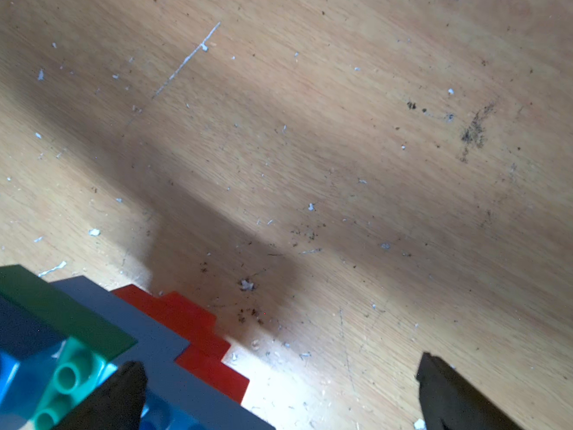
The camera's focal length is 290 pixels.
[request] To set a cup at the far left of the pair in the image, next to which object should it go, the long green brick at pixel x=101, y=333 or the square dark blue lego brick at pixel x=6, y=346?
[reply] The square dark blue lego brick.
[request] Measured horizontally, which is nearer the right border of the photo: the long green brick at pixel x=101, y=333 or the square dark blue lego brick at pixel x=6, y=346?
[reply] The long green brick.
